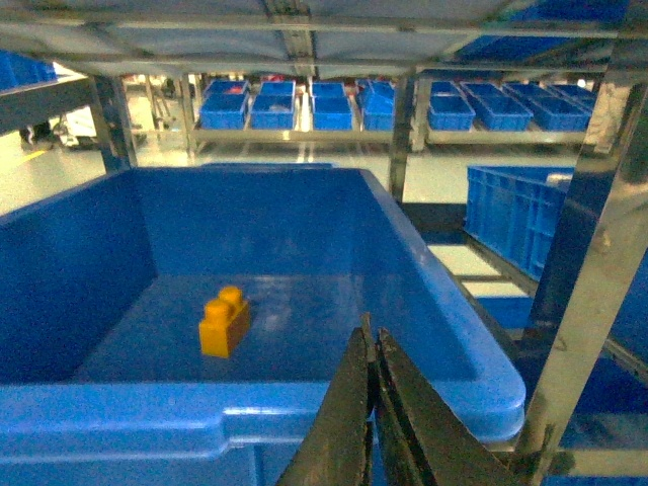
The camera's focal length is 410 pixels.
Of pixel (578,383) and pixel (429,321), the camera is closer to pixel (429,321).
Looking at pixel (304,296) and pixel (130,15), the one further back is pixel (304,296).
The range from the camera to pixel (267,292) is 582mm.
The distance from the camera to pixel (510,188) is 771mm.
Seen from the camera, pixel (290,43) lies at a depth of 513mm.
